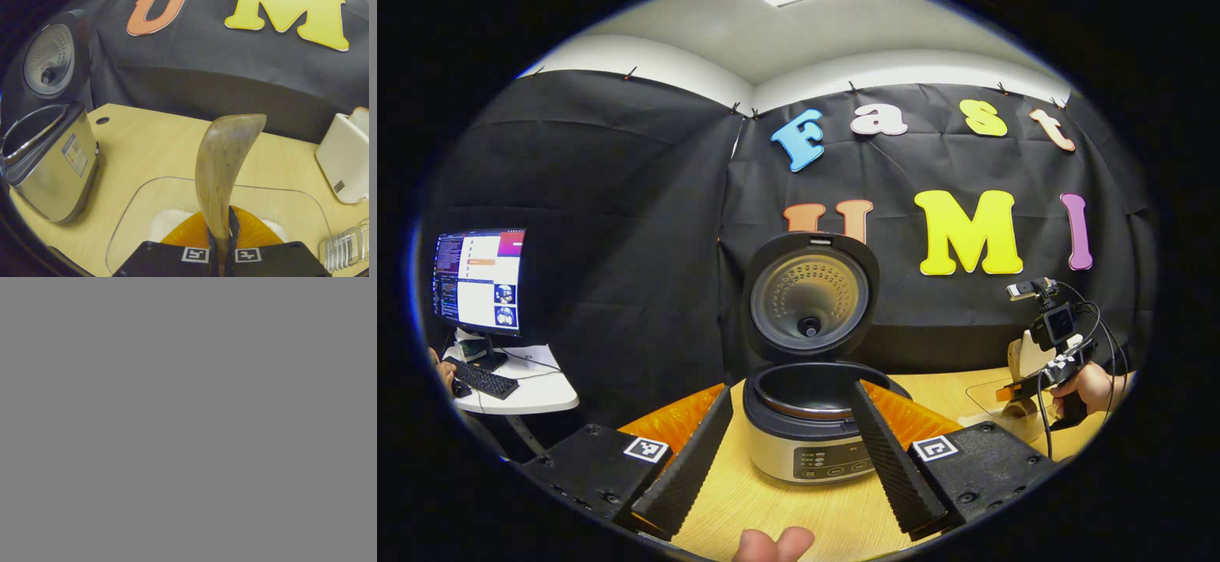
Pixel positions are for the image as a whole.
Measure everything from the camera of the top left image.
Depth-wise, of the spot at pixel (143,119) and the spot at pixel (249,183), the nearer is the spot at pixel (249,183).
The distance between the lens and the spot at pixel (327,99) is 286 millimeters.
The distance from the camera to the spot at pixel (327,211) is 176 millimeters.
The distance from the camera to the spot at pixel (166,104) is 588 millimeters.
